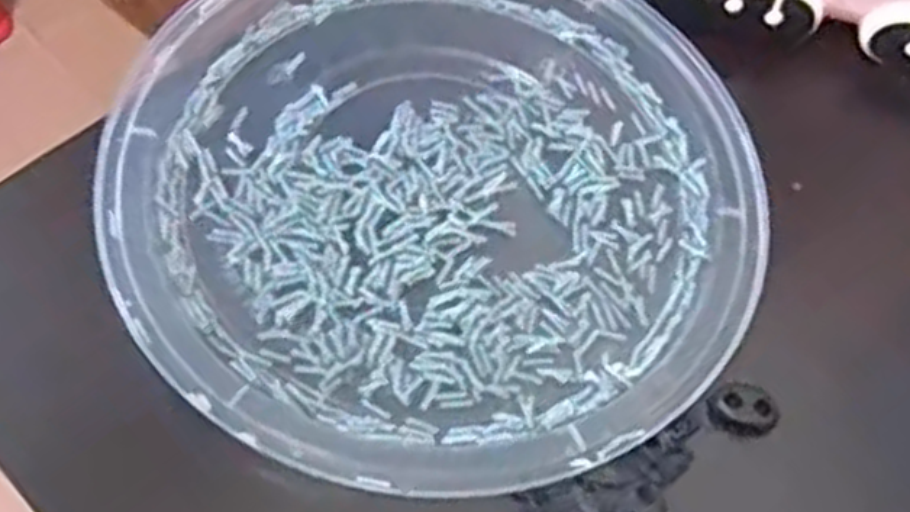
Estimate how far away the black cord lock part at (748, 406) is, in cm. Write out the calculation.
Endpoints: (707, 415), (780, 415)
Actual size ≈ 2.5 cm
Size in pixels = 780 - 707 = 73 px
Focal length ≈ 1060 px
Distance from the camera = focal length * actual size / size in pixels = 1060 * 2.5 / 73 = 36.3 cm
